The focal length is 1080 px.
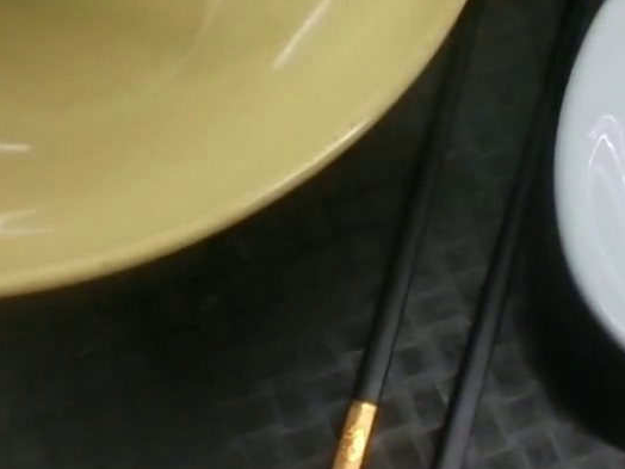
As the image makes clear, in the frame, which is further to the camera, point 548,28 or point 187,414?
point 548,28

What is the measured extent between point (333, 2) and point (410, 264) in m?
0.07

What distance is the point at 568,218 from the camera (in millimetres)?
250

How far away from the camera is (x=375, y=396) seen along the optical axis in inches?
10.39

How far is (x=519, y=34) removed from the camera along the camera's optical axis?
0.31 m

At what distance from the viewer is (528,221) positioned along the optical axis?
284mm

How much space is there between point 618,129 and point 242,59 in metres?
0.10

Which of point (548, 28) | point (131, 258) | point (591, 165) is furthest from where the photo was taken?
point (548, 28)

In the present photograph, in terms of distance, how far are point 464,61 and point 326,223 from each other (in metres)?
0.06

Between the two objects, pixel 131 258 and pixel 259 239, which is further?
pixel 259 239

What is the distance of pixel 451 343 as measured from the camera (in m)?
0.27

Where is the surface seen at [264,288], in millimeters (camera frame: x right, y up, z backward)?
(-12, -14, -277)

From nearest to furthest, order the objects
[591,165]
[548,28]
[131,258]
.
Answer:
1. [131,258]
2. [591,165]
3. [548,28]

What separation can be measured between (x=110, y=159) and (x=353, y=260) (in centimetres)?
6.7

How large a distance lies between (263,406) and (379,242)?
0.05 meters

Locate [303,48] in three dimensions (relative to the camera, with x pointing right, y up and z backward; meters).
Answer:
(-0.002, 0.047, -0.274)

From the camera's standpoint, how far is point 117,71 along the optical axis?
0.30 m

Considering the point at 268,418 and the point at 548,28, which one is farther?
the point at 548,28

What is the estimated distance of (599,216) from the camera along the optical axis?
255 mm

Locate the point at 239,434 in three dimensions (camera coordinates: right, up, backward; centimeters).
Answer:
(-1.8, -4.8, -26.1)

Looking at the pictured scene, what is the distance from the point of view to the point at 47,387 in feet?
0.88

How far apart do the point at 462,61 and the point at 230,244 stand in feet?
0.28

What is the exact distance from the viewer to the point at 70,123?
296 millimetres
